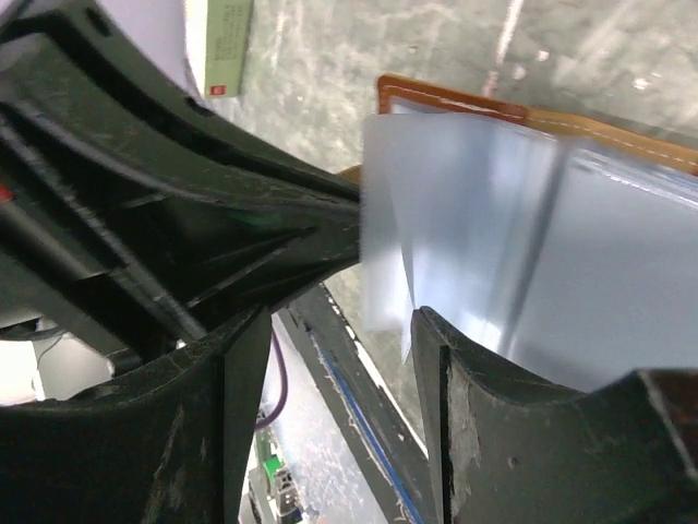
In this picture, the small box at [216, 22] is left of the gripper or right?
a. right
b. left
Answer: b
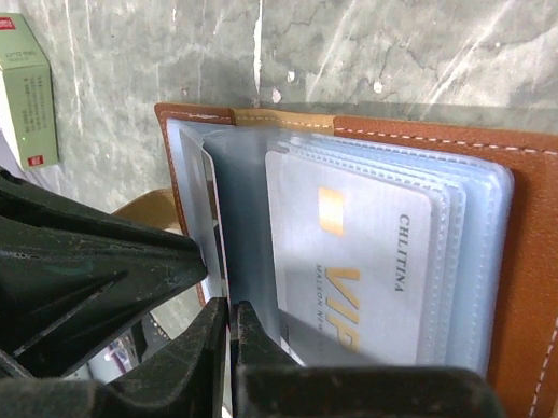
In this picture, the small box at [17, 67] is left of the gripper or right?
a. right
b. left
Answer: b
